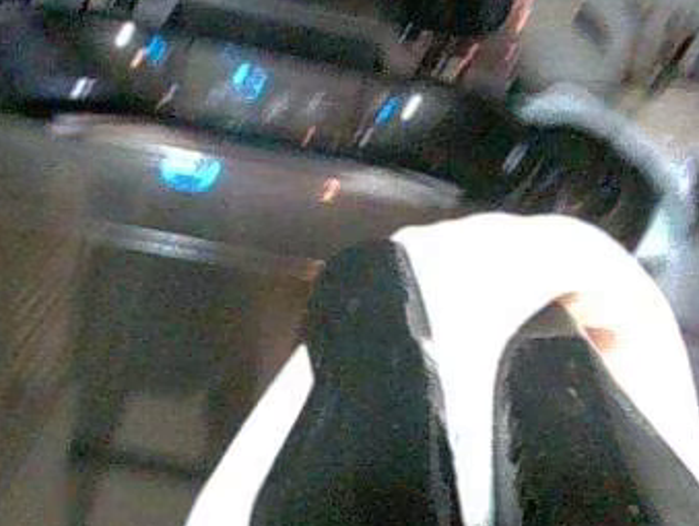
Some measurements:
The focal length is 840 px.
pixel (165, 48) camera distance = 771 mm
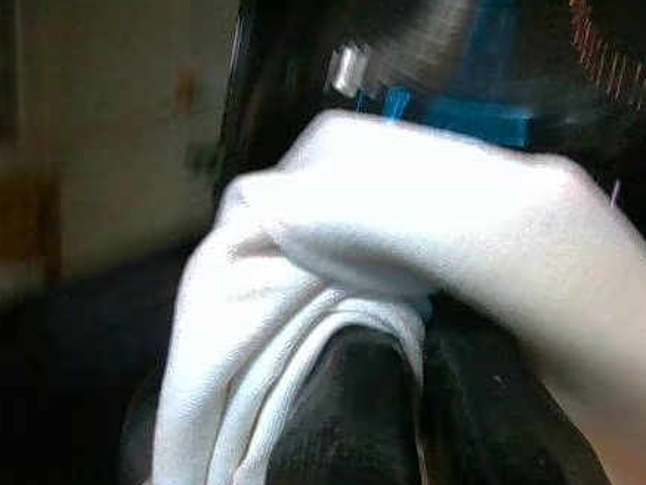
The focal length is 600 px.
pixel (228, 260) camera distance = 86 mm
